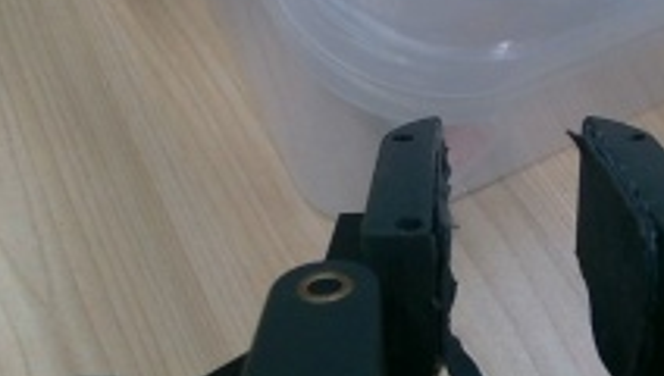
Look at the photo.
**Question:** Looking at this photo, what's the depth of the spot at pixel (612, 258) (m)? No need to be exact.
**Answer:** 0.08

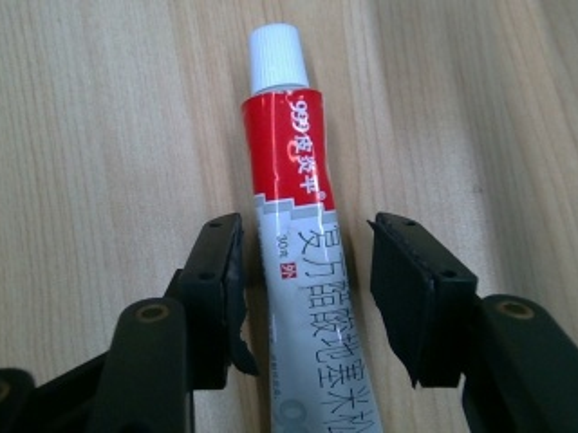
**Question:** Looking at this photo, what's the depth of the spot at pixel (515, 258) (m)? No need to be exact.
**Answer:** 0.11

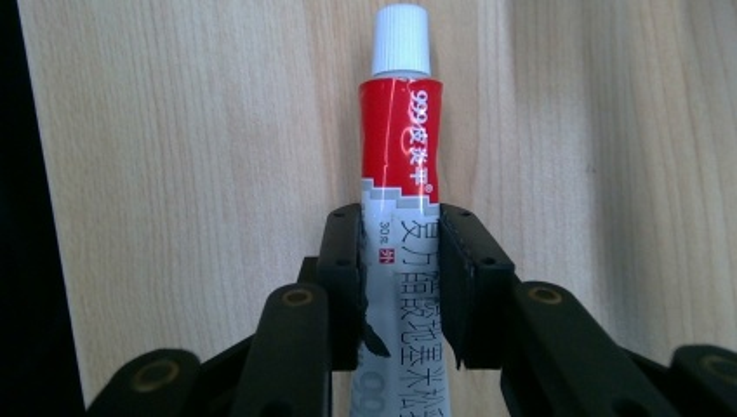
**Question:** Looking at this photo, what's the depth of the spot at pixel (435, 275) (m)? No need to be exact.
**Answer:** 0.09

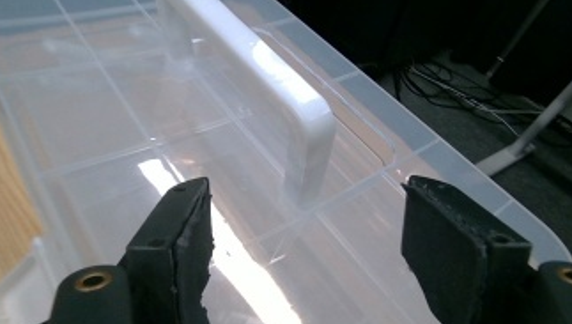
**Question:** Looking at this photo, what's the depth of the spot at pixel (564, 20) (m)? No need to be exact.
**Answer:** 1.61

